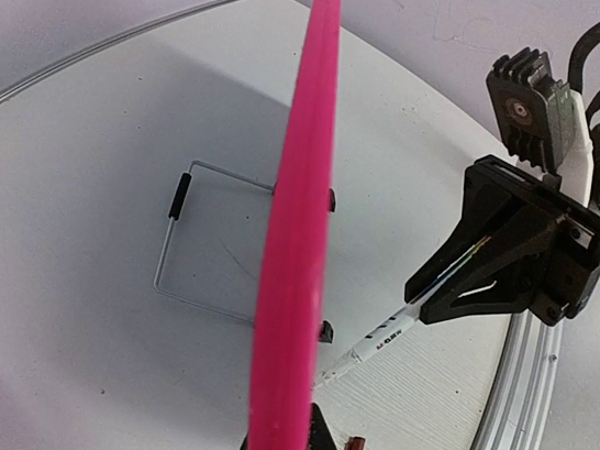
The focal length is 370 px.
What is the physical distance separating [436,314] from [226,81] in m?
0.456

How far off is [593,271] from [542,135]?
0.271 feet

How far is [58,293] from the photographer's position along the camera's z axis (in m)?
0.287

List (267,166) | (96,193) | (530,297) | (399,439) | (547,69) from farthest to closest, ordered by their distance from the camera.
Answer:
(267,166) → (96,193) → (399,439) → (530,297) → (547,69)

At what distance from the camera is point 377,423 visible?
0.319 meters

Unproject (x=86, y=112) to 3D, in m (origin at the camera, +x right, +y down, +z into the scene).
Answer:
(-0.268, -0.142, 0.404)

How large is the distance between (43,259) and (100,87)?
259 millimetres

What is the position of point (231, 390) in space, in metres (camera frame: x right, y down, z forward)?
(-0.059, 0.142, 0.297)

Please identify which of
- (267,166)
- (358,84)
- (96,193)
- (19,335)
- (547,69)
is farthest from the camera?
(358,84)

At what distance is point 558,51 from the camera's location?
547mm

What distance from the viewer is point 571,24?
1.649 feet

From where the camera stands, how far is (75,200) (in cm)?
34.0

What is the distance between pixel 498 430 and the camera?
1.115 ft

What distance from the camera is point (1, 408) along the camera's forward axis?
216 mm

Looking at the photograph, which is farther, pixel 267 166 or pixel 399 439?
pixel 267 166

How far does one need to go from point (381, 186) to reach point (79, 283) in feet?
1.250

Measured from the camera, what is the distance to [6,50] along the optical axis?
1.161ft

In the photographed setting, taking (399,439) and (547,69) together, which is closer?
(547,69)

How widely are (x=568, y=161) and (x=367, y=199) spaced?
313 mm

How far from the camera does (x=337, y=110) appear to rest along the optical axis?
0.556 metres

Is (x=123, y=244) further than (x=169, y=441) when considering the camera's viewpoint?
Yes

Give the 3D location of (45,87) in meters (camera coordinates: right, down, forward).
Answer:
(-0.345, -0.188, 0.405)

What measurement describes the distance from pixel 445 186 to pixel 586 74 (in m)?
0.411
